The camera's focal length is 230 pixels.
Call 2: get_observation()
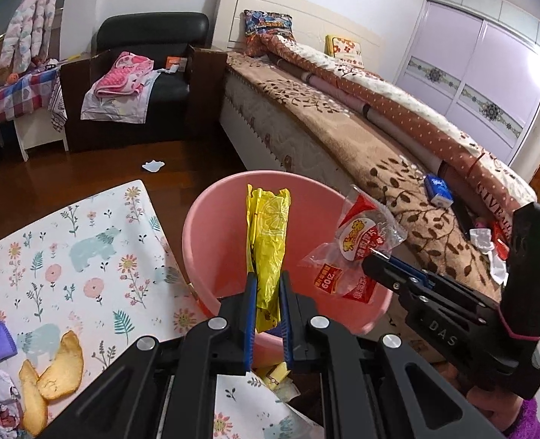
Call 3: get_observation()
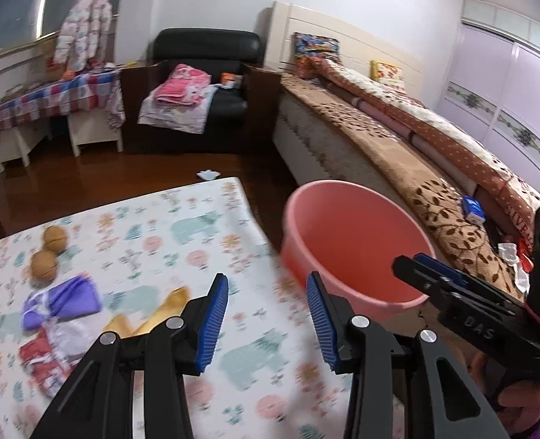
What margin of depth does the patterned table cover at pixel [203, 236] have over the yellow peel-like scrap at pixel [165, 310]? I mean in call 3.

About 8.6 cm

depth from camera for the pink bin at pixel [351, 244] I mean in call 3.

About 40.0 cm

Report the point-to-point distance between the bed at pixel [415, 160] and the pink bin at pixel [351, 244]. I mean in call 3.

About 41.6 cm

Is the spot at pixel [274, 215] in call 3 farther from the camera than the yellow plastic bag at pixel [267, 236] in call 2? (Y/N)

Y

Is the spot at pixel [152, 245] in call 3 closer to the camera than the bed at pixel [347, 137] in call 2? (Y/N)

Y

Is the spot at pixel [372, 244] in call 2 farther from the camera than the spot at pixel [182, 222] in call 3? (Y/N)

N

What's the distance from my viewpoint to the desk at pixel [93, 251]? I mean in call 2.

About 19.0 cm

